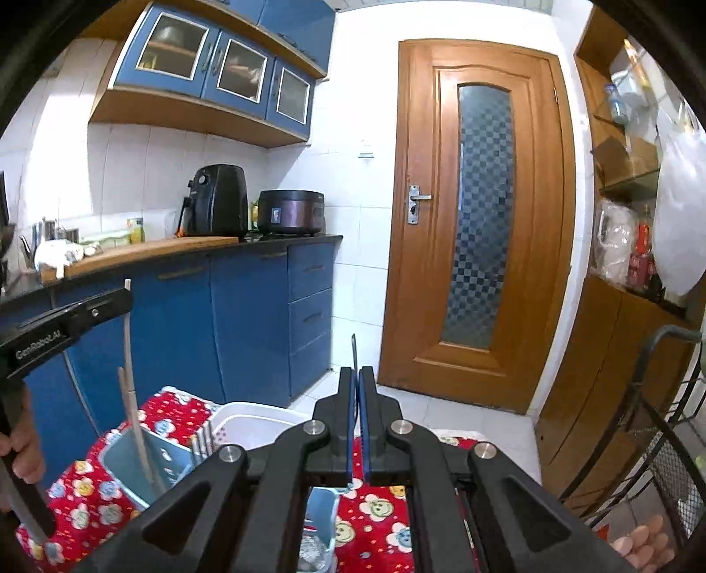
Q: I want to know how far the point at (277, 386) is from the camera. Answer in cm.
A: ~111.6 cm
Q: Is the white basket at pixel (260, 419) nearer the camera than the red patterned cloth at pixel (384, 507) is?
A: No
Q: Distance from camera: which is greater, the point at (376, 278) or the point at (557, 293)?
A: The point at (376, 278)
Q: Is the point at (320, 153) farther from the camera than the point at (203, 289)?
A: Yes
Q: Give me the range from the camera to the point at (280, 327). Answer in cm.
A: ~107.9 cm
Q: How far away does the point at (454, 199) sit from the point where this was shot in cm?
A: ~107.4 cm
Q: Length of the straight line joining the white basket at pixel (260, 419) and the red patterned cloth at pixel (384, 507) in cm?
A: ~18.7 cm
